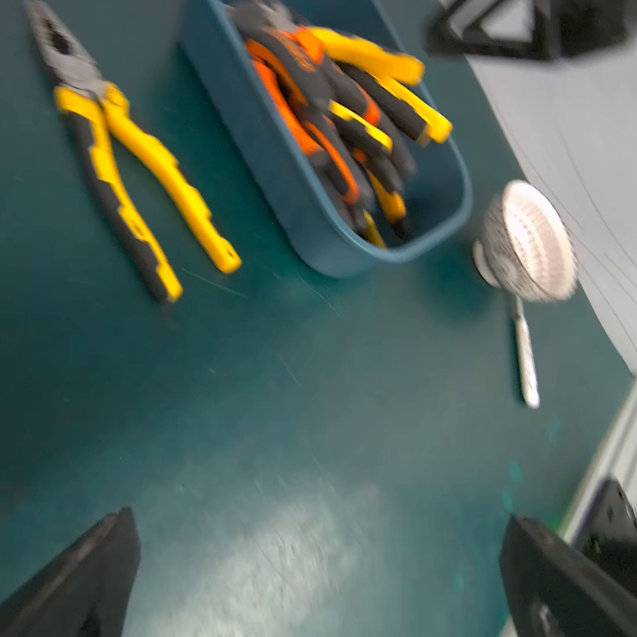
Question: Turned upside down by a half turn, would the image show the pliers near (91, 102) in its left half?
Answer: no

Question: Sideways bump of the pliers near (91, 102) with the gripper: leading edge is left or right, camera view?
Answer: left

